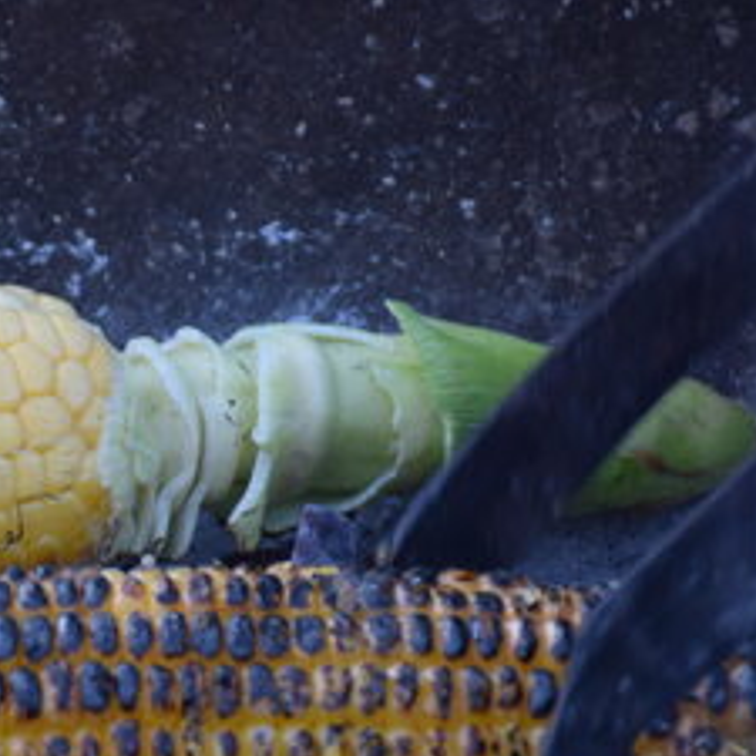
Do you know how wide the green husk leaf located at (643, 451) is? 1.0 inches
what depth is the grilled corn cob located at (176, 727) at 15.9 inches
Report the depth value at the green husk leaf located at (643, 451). 19.6 inches
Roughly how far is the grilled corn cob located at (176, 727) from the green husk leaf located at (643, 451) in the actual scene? 5.0 inches
